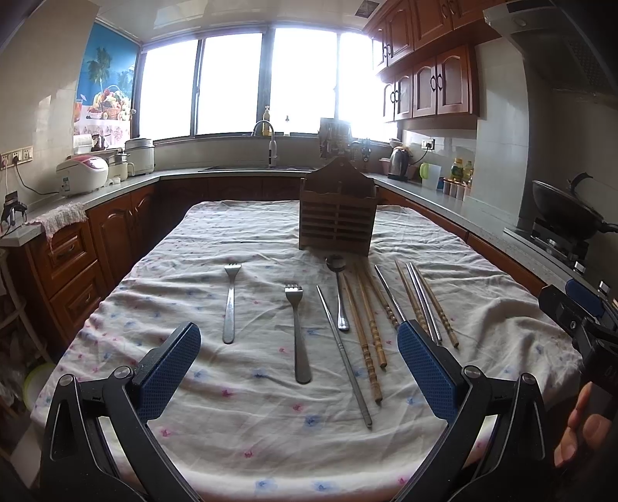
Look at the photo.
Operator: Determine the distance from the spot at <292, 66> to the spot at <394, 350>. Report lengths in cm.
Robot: 235.6
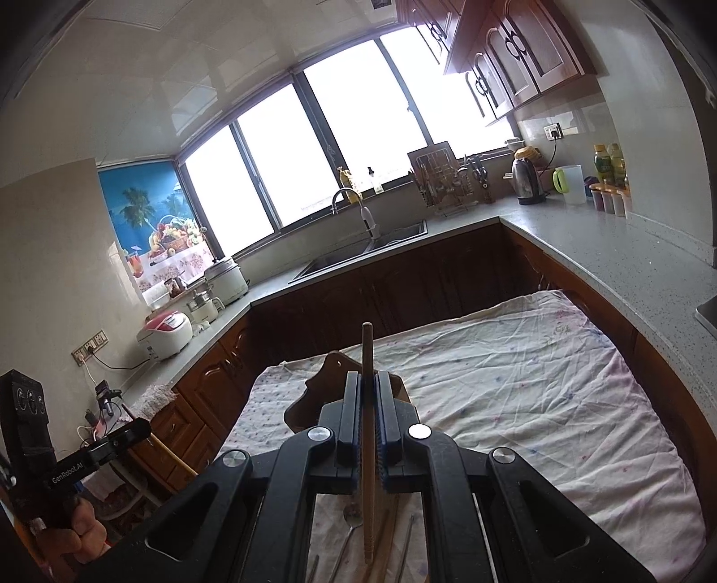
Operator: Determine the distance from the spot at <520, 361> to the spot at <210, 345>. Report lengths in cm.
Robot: 129.1
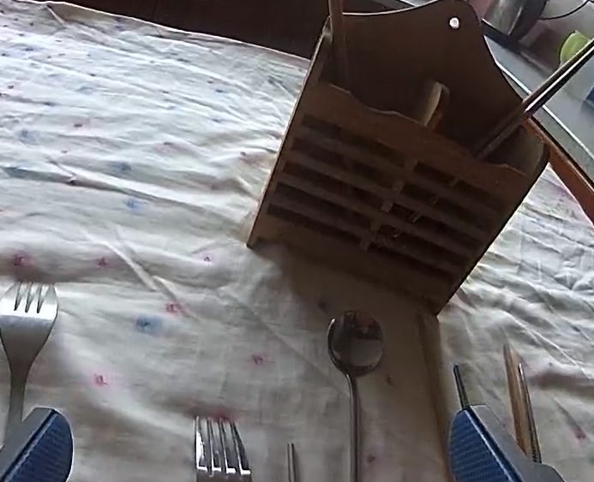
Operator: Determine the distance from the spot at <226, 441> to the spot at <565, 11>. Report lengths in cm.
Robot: 187.8
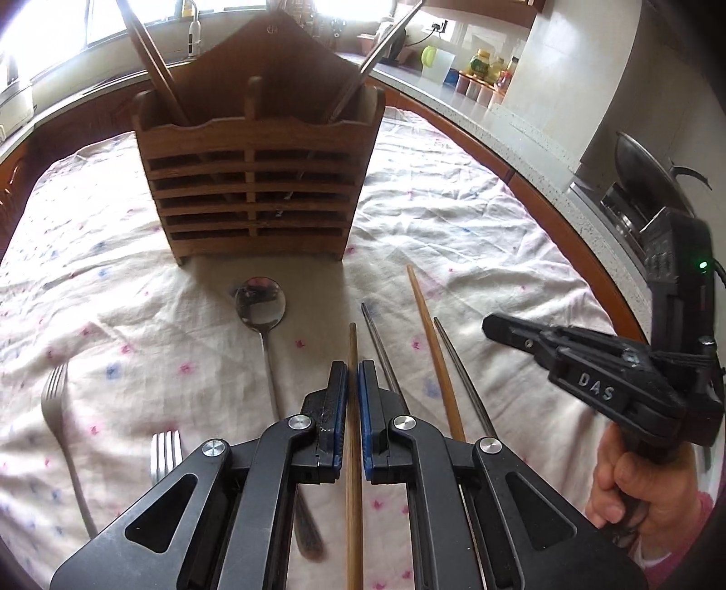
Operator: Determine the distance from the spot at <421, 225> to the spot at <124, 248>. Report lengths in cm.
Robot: 29.5
